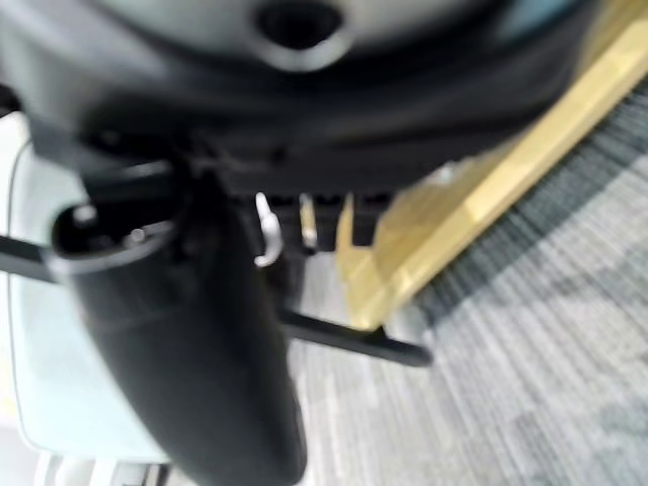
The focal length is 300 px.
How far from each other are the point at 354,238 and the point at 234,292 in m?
0.13

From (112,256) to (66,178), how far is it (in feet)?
2.39

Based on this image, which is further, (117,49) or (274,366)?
(274,366)

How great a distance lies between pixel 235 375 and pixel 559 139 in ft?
0.95

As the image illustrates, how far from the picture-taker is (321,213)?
0.16 meters

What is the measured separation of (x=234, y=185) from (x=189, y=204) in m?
0.01

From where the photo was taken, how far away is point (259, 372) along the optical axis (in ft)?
0.21

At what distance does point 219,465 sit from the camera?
2.76 inches

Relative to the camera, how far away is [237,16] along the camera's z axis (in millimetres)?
39

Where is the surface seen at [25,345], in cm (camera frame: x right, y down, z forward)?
(-52.1, 16.7, 52.8)

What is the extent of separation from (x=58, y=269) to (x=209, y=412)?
0.123ft

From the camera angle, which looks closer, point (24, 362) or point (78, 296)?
point (78, 296)

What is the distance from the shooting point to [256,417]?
67 mm

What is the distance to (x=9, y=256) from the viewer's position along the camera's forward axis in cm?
24.2

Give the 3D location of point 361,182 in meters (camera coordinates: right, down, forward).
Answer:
(0.009, -0.015, 0.066)

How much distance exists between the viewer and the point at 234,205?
6.5 cm

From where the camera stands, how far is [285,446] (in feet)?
0.26

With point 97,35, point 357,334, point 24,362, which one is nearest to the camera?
point 97,35

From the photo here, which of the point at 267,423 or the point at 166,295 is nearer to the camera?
the point at 166,295

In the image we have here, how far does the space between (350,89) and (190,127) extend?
0.03m

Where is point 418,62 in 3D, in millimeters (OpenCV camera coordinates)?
(13, -26, 42)

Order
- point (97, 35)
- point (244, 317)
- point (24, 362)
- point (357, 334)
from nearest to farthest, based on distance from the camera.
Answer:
point (97, 35) → point (244, 317) → point (357, 334) → point (24, 362)

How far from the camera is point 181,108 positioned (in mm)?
46
